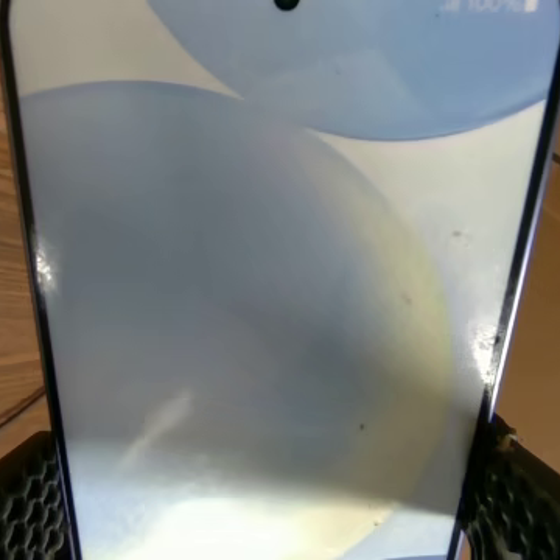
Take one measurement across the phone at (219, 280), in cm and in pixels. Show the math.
Actual size ~ 7.4 cm
Endpoints: (31, 280), (520, 280)
Apparent size = 520 - 31 = 489 px
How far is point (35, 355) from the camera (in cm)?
36.6
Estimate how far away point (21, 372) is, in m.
0.369
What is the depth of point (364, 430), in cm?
8.6
